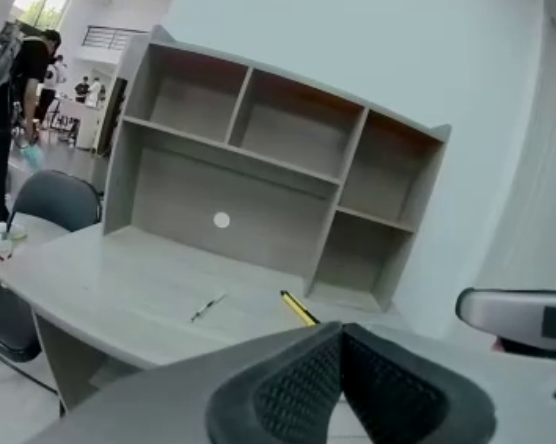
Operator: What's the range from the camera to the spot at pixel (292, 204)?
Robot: Roughly 736 mm.
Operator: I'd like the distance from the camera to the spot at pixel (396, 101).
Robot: Roughly 637 mm.
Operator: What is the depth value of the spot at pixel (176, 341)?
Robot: Roughly 402 mm.
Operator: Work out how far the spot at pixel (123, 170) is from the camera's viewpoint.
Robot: Roughly 666 mm.
